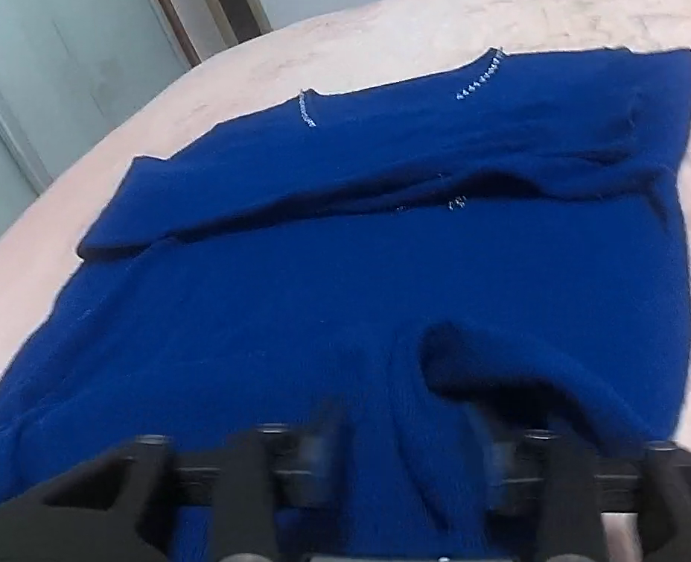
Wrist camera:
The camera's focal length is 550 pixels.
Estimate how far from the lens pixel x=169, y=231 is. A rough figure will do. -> Approximately 37 cm.
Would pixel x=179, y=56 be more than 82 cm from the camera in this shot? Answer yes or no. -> Yes.
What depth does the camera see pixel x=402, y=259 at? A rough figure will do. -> Approximately 25 cm.
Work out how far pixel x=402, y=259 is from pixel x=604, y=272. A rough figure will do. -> Approximately 9 cm.
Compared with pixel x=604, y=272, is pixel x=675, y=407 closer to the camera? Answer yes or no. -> Yes.
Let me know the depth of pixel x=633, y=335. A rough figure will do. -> Approximately 17 cm.
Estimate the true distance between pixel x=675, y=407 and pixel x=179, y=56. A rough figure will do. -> Approximately 182 cm.
